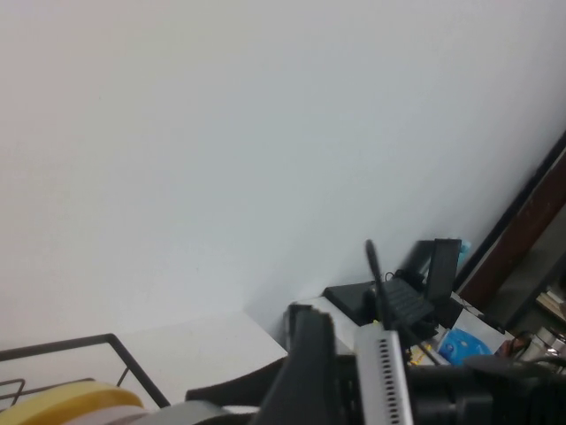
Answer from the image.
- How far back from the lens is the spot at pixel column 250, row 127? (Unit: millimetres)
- 724 millimetres
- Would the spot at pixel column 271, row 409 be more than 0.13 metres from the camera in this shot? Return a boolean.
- False
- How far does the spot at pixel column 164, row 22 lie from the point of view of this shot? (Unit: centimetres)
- 54.3 centimetres
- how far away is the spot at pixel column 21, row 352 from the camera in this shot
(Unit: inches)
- 24.4 inches
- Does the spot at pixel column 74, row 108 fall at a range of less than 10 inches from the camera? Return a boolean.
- False
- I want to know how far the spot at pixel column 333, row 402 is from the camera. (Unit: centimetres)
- 7.5 centimetres
